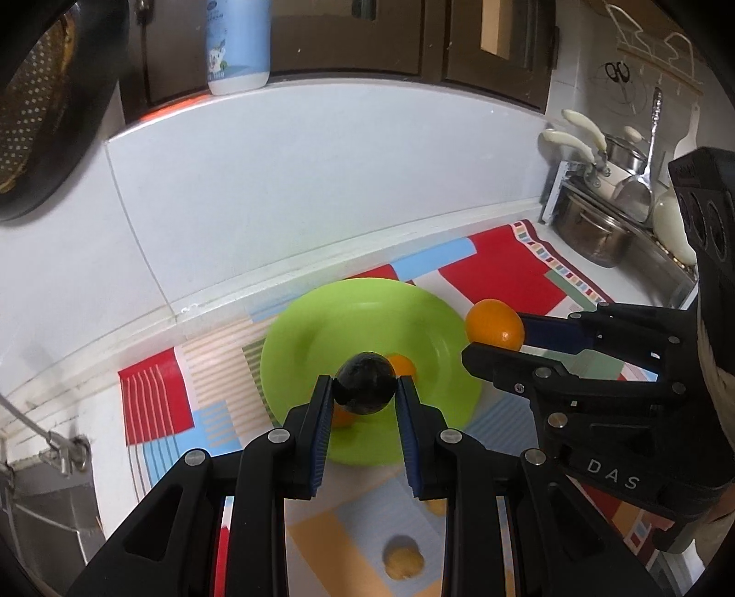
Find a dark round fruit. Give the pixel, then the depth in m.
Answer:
(365, 384), 0.107 m

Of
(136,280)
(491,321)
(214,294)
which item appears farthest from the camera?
(214,294)

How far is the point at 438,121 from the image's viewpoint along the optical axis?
10.81 inches

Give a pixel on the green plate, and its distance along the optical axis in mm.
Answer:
(368, 322), 312 mm

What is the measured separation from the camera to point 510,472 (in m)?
0.065

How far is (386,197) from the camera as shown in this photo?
32.1 cm

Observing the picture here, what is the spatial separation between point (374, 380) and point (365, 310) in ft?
0.704

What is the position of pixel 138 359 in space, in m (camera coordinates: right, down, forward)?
(-0.258, 0.055, 0.244)

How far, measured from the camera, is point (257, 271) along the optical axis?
294mm

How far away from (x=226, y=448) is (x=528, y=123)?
615mm

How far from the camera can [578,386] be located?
0.261 ft

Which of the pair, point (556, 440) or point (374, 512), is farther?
point (374, 512)

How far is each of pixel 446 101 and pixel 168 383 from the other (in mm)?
451

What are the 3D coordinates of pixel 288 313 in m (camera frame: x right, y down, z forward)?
(-0.082, 0.002, 0.299)

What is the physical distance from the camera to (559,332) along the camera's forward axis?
121 mm

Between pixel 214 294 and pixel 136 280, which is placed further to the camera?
pixel 214 294

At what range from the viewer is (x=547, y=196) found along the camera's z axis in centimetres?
52.9

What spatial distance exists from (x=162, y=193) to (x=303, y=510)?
28.9 centimetres

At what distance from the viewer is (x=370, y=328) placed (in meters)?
0.307

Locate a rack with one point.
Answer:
(649, 243)
